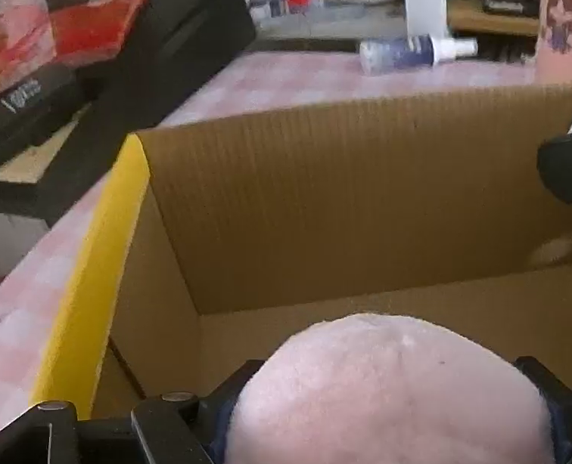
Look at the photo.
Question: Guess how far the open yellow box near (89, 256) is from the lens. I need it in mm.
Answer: 183

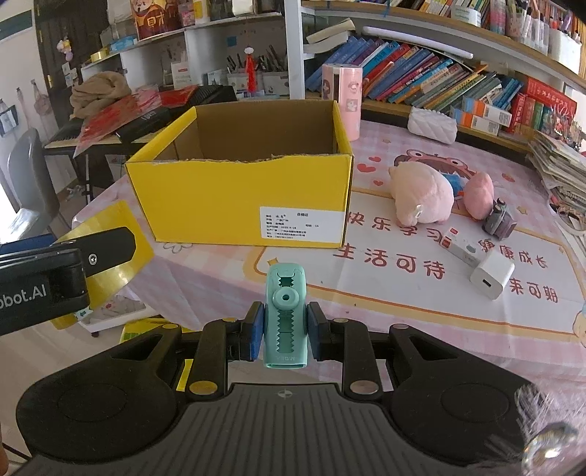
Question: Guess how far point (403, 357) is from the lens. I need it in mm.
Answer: 69

